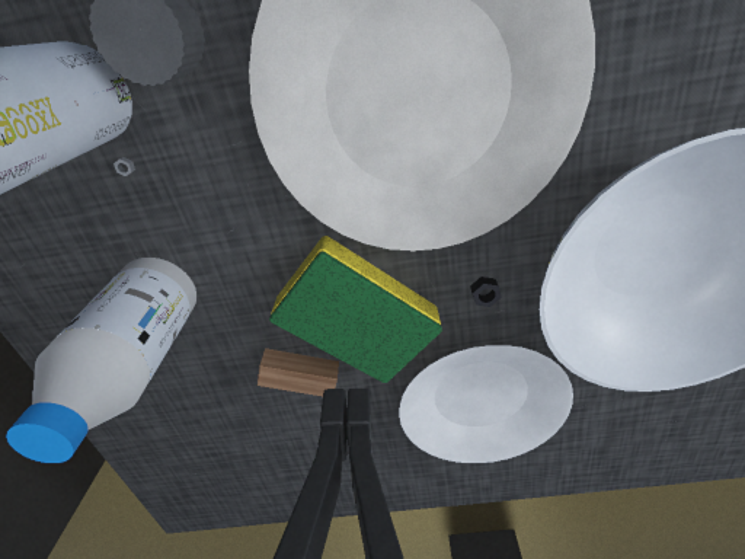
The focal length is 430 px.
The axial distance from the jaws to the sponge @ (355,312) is 0.132 m.
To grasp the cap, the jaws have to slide left.
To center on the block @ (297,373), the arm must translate left.
